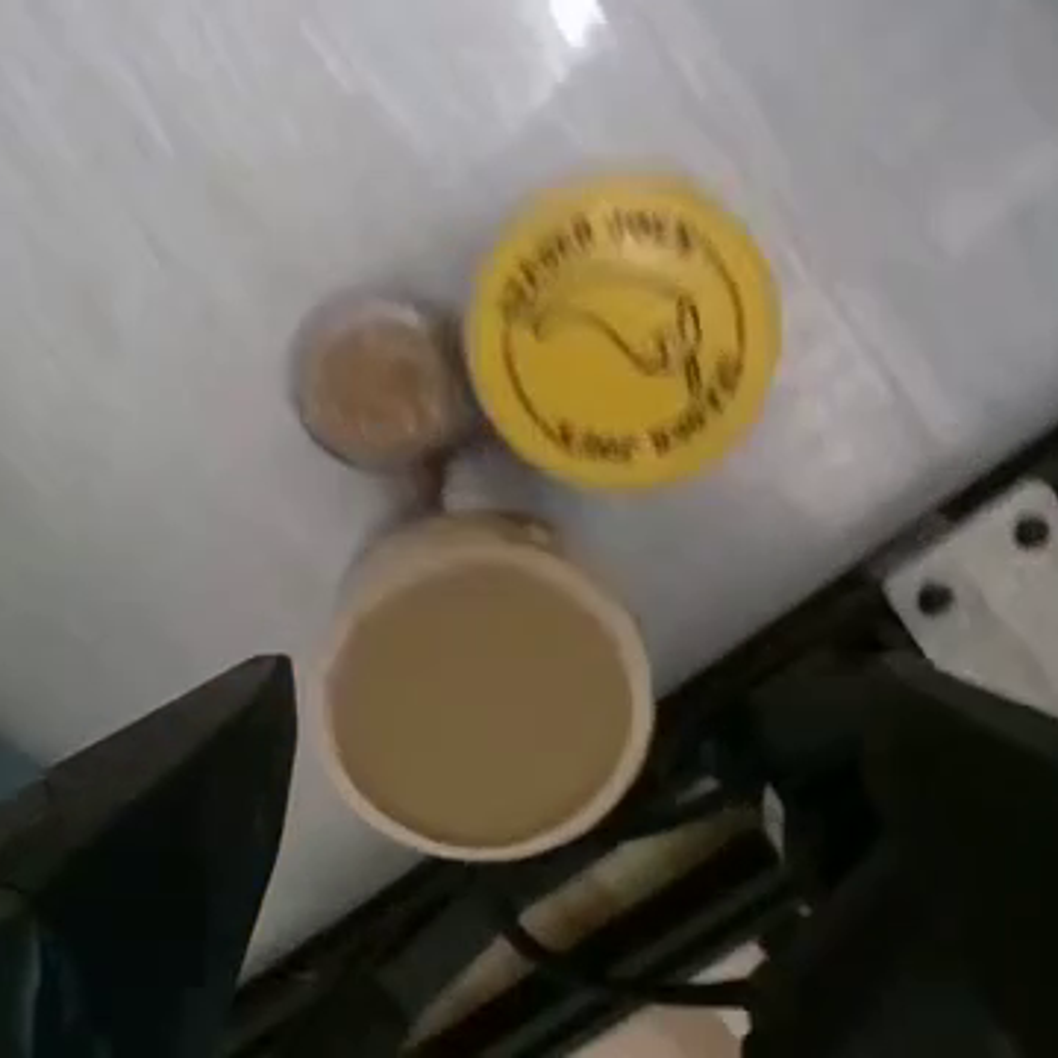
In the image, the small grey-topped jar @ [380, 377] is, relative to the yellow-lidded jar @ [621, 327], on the left.
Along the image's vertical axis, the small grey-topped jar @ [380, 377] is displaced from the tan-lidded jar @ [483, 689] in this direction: up.
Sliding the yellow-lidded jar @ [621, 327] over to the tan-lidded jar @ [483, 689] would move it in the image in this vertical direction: down.
